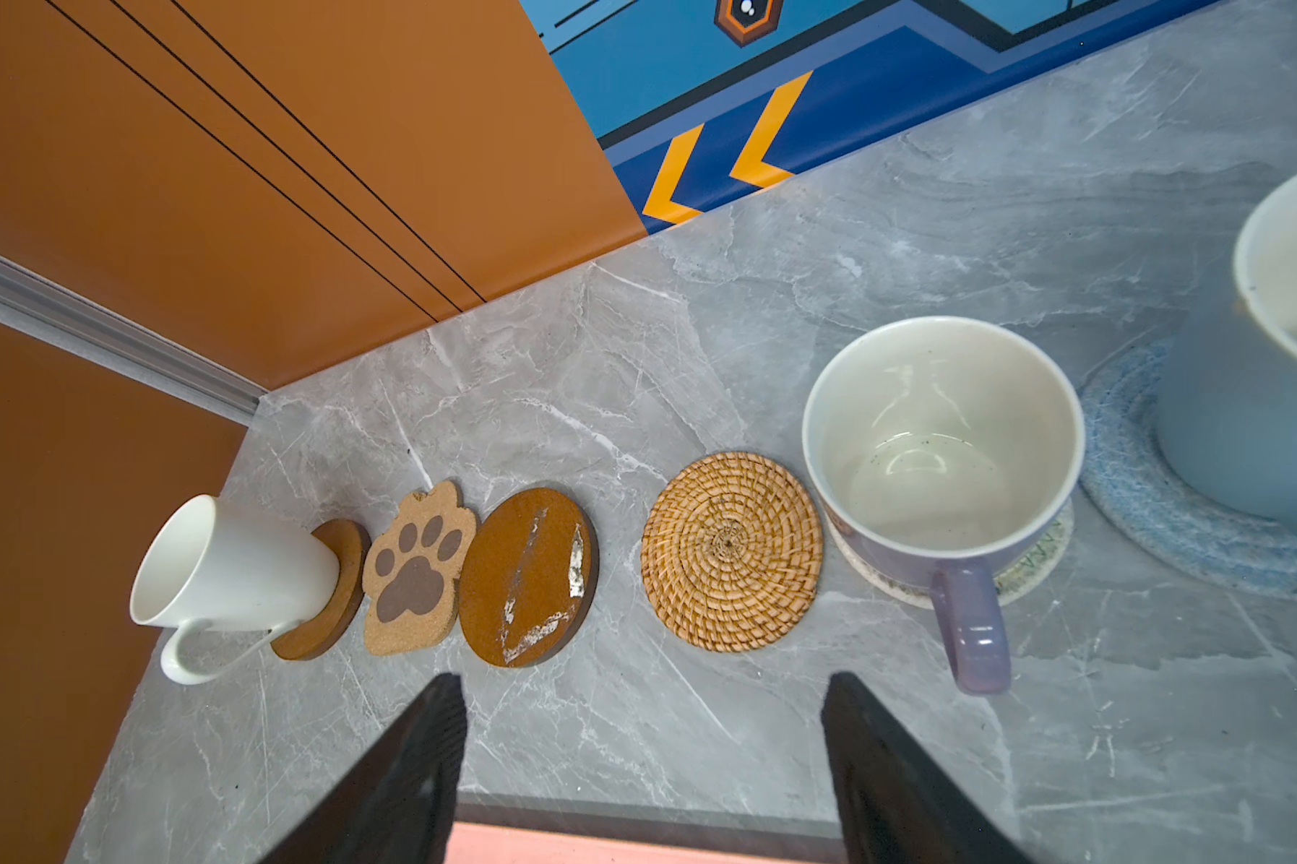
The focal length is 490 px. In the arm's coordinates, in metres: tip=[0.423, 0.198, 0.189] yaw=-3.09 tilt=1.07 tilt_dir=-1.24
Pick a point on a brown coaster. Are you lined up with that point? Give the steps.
Brown coaster: pixel (733, 534)
Where the gripper would land if lowered vertically: (814, 713)
Error right in the picture ≈ -0.030 m
Error up in the picture ≈ 0.085 m
Picture right, in the arm's axes = (cos(yaw), sin(yaw)) = (cos(-3.09), sin(-3.09)) = (-0.999, -0.052)
Picture up, in the arm's axes = (-sin(yaw), cos(yaw)) = (0.052, -0.999)
Move = error right * picture right + error up * picture up = -0.030 * (-0.999, -0.052) + 0.085 * (0.052, -0.999) = (0.034, -0.083) m
Goal = tip + move = (0.423, 0.198) + (0.034, -0.083) = (0.457, 0.115) m
Length of the move = sqrt(0.034^2 + (-0.083)^2) = 0.090 m
Lined up (within 0.02 m)? 0.090 >= 0.02, so no
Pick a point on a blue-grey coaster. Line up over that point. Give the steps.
Blue-grey coaster: pixel (1161, 525)
Where the gripper would land if lowered vertically: (814, 713)
Error right in the picture ≈ 0.151 m
Error up in the picture ≈ 0.060 m
Picture right, in the arm's axes = (cos(yaw), sin(yaw)) = (cos(-3.09), sin(-3.09)) = (-0.999, -0.052)
Picture up, in the arm's axes = (-sin(yaw), cos(yaw)) = (0.052, -0.999)
Move = error right * picture right + error up * picture up = 0.151 * (-0.999, -0.052) + 0.060 * (0.052, -0.999) = (-0.148, -0.068) m
Goal = tip + move = (0.423, 0.198) + (-0.148, -0.068) = (0.275, 0.130) m
Length of the move = sqrt((-0.148)^2 + (-0.068)^2) = 0.163 m
Already lined up (within 0.02 m)? 0.163 >= 0.02, so no
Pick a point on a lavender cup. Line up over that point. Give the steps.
Lavender cup: pixel (944, 438)
Where the gripper would land if lowered vertically: (814, 713)
Error right in the picture ≈ 0.086 m
Error up in the picture ≈ 0.110 m
Picture right, in the arm's axes = (cos(yaw), sin(yaw)) = (cos(-3.09), sin(-3.09)) = (-0.999, -0.052)
Picture up, in the arm's axes = (-sin(yaw), cos(yaw)) = (0.052, -0.999)
Move = error right * picture right + error up * picture up = 0.086 * (-0.999, -0.052) + 0.110 * (0.052, -0.999) = (-0.080, -0.114) m
Goal = tip + move = (0.423, 0.198) + (-0.080, -0.114) = (0.343, 0.084) m
Length of the move = sqrt((-0.080)^2 + (-0.114)^2) = 0.139 m
Already lined up (within 0.02 m)? 0.139 >= 0.02, so no
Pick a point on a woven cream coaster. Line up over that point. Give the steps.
Woven cream coaster: pixel (1011, 588)
Where the gripper would land if lowered vertically: (814, 713)
Error right in the picture ≈ 0.093 m
Error up in the picture ≈ 0.043 m
Picture right, in the arm's axes = (cos(yaw), sin(yaw)) = (cos(-3.09), sin(-3.09)) = (-0.999, -0.052)
Picture up, in the arm's axes = (-sin(yaw), cos(yaw)) = (0.052, -0.999)
Move = error right * picture right + error up * picture up = 0.093 * (-0.999, -0.052) + 0.043 * (0.052, -0.999) = (-0.091, -0.048) m
Goal = tip + move = (0.423, 0.198) + (-0.091, -0.048) = (0.332, 0.150) m
Length of the move = sqrt((-0.091)^2 + (-0.048)^2) = 0.103 m
Already lined up (within 0.02 m)? 0.103 >= 0.02, so no
